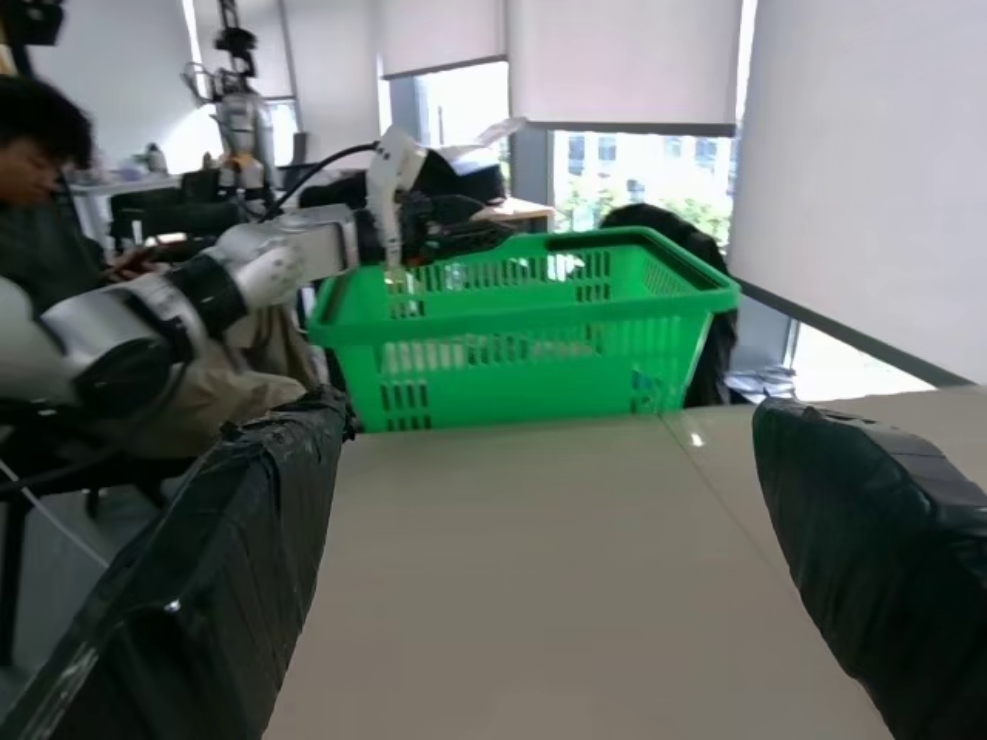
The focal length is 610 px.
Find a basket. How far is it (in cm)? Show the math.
Pixel: (605, 350)
Endpoints: (314, 343), (711, 316)
Apparent size = √((711 - 314)² + (343 - 316)²) = 398 px
True size ≈ 36.6 cm
Depth = focal length × true size / apparent size = 610 × 36.6 / 398 = 56.1 cm
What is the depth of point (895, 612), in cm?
6.7
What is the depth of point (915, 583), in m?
0.064
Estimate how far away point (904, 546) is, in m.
0.065
